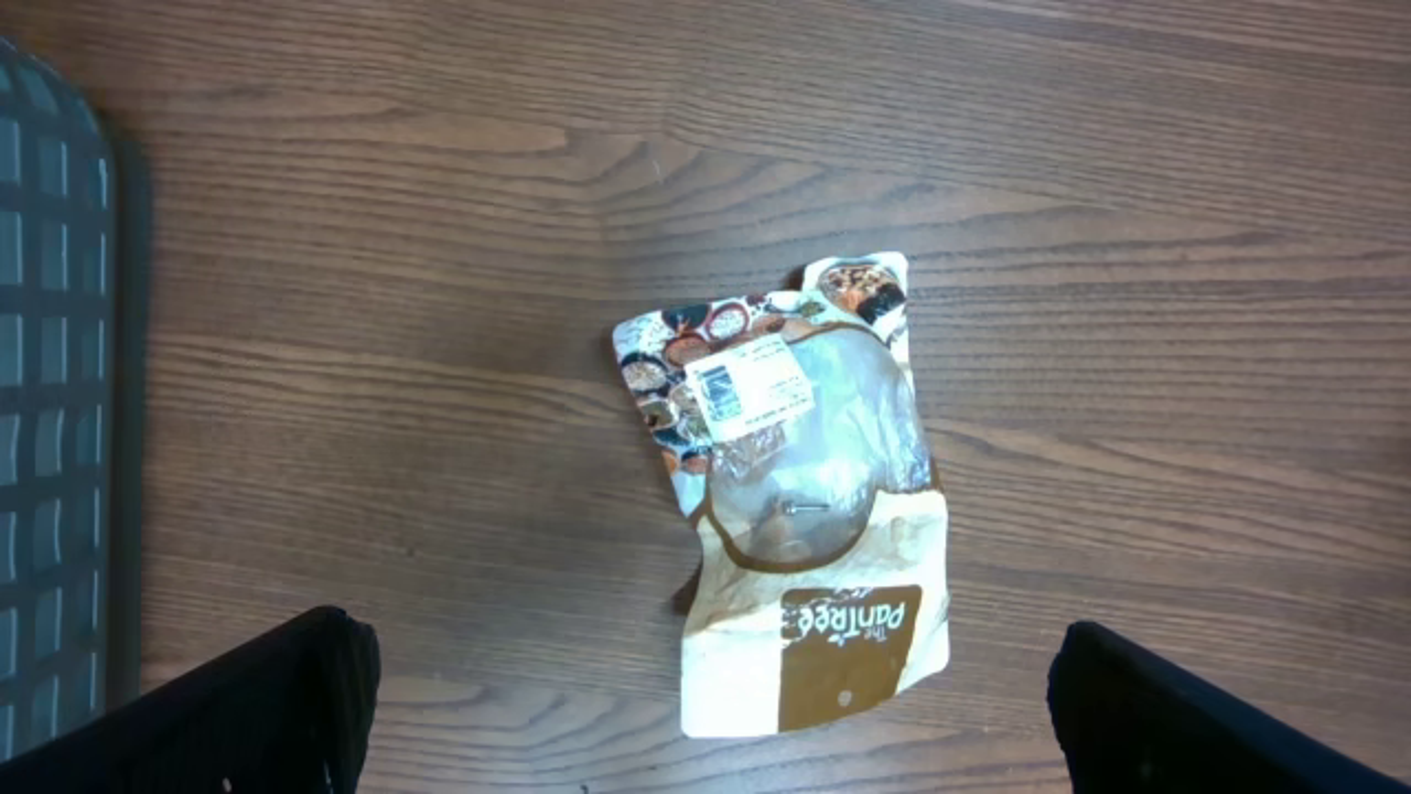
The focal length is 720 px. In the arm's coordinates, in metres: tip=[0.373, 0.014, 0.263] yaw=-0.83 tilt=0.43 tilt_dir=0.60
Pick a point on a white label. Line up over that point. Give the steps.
White label: at (752, 389)
Spot straight below the gripper: (673, 454)
Gap right in the image ≈ 0.034 m
Gap up in the image ≈ 0.030 m
Image right, in the arm's axes = (cos(yaw), sin(yaw)) = (cos(-0.83), sin(-0.83)) = (0.675, -0.738)
Image up, in the arm's axes = (-sin(yaw), cos(yaw)) = (0.738, 0.675)
Move = gap right · image right + gap up · image up = 0.034 · (0.675, -0.738) + 0.030 · (0.738, 0.675) = (0.045, -0.005) m
Goal = tip + move = (0.373, 0.014) + (0.045, -0.005) = (0.418, 0.009) m
Length of the move = √(0.045² + (-0.005)²) = 0.045 m
Lined up before the move (within 0.02 m)? 0.045 ≥ 0.02, so no
